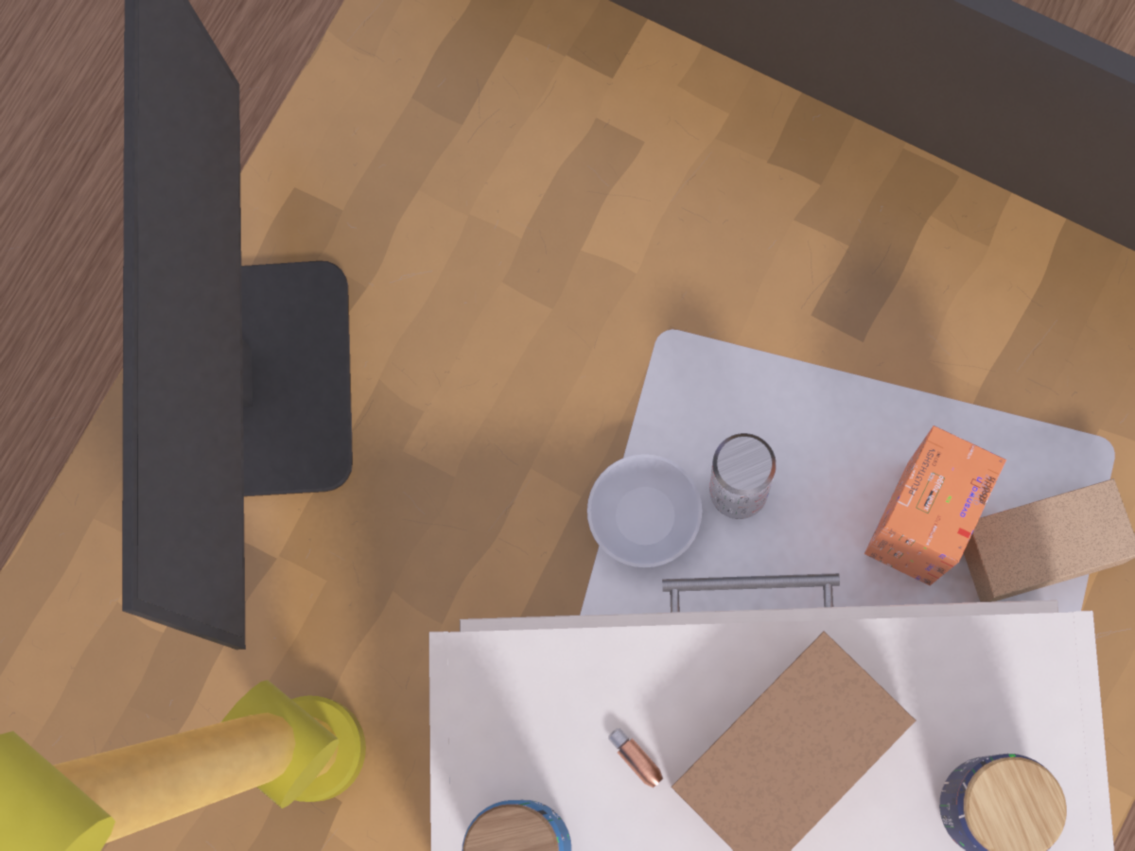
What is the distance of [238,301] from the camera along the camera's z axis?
5.081ft

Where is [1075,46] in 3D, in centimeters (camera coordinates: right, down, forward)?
(38.9, -29.0, 134.3)

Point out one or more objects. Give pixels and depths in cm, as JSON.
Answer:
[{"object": "jar", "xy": [1003, 805], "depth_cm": 124.2}]

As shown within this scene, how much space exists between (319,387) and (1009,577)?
2.101 ft

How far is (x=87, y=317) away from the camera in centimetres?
263.4

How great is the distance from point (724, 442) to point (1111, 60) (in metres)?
0.43

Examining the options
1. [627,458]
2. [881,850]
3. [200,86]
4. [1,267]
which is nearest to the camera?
[881,850]

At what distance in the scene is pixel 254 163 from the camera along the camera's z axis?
1682 millimetres

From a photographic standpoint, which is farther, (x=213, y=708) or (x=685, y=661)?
(x=213, y=708)

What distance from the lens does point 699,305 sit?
162.7cm

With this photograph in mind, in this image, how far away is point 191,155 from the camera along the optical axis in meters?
1.42

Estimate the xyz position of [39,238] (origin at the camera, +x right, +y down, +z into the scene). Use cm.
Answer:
(-80.2, -28.4, 266.5)

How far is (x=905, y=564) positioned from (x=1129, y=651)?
215 millimetres

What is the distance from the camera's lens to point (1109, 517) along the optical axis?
1.50 metres

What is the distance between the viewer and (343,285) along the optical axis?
164.1 cm

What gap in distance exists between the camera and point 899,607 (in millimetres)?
1407

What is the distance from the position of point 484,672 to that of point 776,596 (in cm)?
30.5

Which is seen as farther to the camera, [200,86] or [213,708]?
[213,708]
